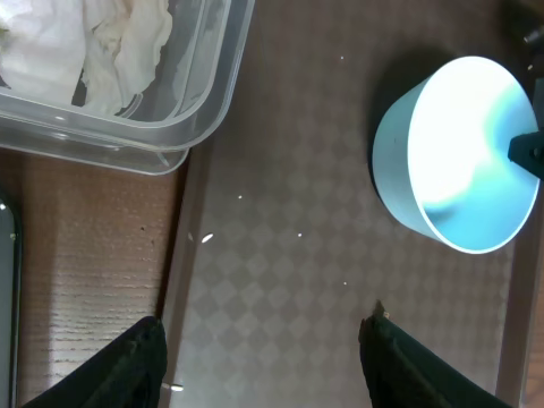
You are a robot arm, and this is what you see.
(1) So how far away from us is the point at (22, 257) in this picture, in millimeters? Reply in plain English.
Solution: Looks like 168 mm.
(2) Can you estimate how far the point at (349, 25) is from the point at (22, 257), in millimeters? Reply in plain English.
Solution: Estimated: 233 mm.
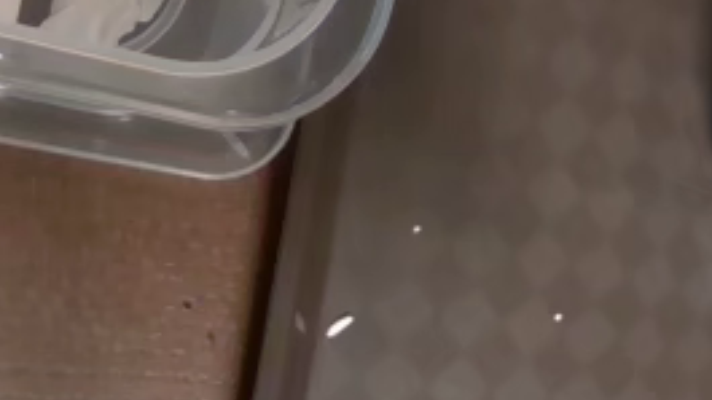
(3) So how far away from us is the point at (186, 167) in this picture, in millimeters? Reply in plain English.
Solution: Looks like 200 mm.
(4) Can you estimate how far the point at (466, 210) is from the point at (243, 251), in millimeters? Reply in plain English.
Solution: Estimated: 55 mm.
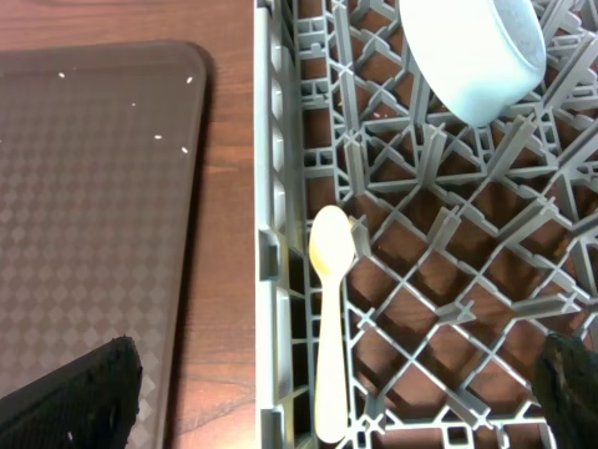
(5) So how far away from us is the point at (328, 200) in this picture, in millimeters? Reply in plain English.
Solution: Looks like 329 mm.
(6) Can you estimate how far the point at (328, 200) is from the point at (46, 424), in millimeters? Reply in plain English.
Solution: Estimated: 274 mm.
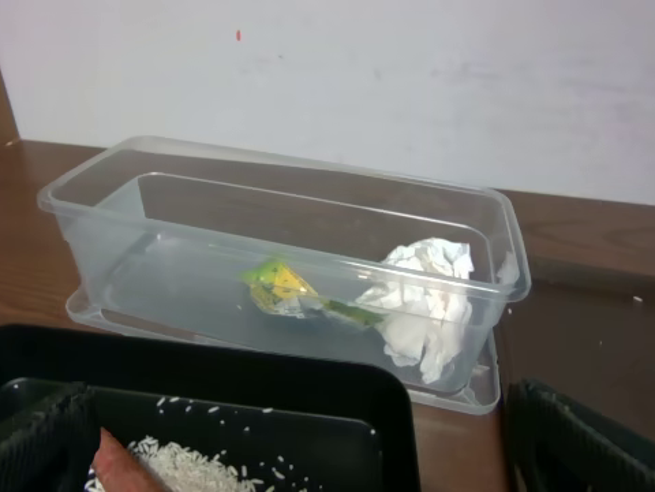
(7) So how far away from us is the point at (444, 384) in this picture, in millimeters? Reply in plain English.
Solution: Looks like 302 mm.
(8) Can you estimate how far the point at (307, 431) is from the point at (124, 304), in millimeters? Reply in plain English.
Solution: Estimated: 167 mm.
